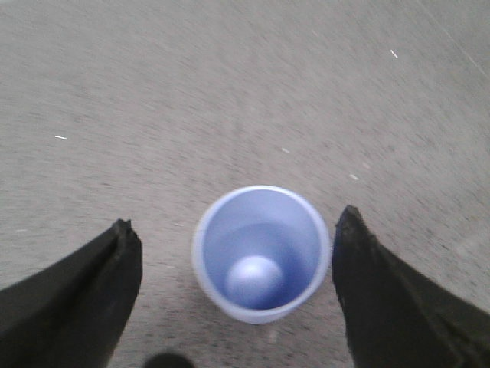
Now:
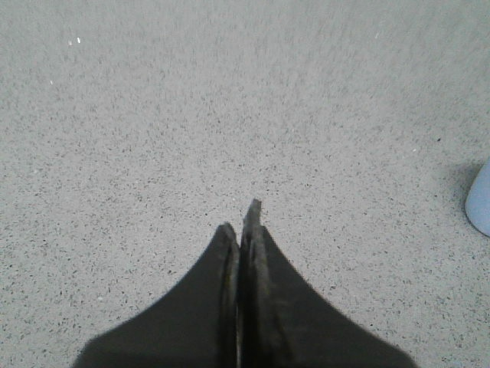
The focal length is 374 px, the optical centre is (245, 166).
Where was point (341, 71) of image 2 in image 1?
[283, 86]
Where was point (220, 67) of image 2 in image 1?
[147, 102]
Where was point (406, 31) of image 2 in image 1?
[348, 23]
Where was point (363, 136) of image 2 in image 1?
[314, 164]
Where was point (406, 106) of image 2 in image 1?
[358, 119]
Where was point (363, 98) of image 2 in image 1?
[310, 116]
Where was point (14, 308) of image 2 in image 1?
out of view
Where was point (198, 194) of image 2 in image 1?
hidden
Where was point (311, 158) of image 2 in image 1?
hidden
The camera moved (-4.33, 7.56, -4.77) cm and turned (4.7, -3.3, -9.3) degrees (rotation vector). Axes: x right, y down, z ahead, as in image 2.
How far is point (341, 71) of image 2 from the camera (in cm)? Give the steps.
Match in image 1: (283, 86)
Lens distortion: small
Without the rotation = (283, 86) rotated by (-4.7, 3.3, 9.3) degrees = (314, 126)
Parallax in y = 126 - 71 = 55 px
Pixels from centre = 126 - 166 = -40 px
Depth = (focal length · move down - pixels from centre · move ahead) / parallax = (374 · 7.56 - (-40) · (-4.77)) / 55 = (2827.44 - 190.8) / 55 = 2636.64 / 55 = 47.9 cm
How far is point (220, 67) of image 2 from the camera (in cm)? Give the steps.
Match in image 1: (147, 102)
Lens distortion: small
Without the rotation = (147, 102) rotated by (-4.7, 3.3, 9.3) degrees = (179, 121)
Parallax in y = 121 - 67 = 54 px
Pixels from centre = 121 - 166 = -45 px
Depth = (focal length · move down - pixels from centre · move ahead) / parallax = (374 · 7.56 - (-45) · (-4.77)) / 54 = (2827.44 - 214.65) / 54 = 2612.79 / 54 = 48.4 cm
